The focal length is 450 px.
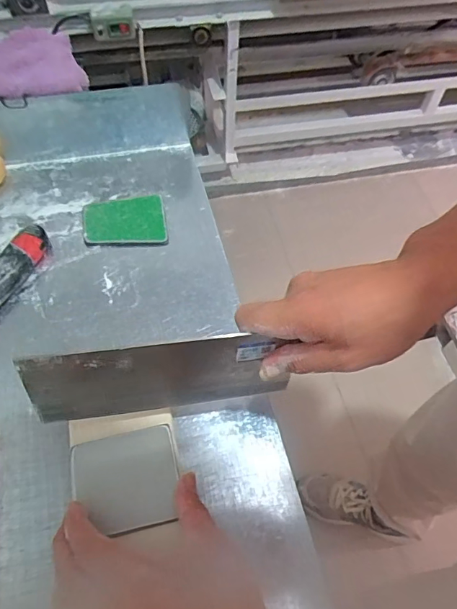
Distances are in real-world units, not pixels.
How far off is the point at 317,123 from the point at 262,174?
296 millimetres

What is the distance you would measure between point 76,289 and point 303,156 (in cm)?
168.8

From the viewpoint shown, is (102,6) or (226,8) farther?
(226,8)

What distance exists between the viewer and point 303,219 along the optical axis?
6.729ft

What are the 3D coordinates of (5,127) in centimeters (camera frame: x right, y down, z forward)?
(-29.8, -23.7, 60.5)

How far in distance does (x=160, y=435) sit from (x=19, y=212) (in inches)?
13.30

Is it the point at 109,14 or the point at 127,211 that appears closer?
the point at 127,211

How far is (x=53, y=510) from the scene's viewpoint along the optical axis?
379mm

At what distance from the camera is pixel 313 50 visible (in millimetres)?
1827

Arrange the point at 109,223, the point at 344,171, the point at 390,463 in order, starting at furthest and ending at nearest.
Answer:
the point at 344,171 > the point at 390,463 > the point at 109,223

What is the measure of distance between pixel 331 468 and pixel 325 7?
1289mm

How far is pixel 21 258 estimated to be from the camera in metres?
0.484

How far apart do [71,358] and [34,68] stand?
0.397 m

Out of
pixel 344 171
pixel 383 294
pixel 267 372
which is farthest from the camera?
pixel 344 171

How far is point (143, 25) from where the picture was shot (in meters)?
1.177

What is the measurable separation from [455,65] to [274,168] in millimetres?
857

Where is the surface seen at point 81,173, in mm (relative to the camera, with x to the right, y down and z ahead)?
(-192, -171, 591)

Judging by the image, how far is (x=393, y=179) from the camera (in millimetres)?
2001

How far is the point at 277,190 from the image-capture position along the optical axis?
1831 mm

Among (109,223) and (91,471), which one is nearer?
(91,471)

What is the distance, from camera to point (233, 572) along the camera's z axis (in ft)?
0.994

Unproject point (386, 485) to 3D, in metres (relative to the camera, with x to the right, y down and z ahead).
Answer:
(0.325, 0.373, 0.929)

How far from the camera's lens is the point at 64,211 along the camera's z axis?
557 mm
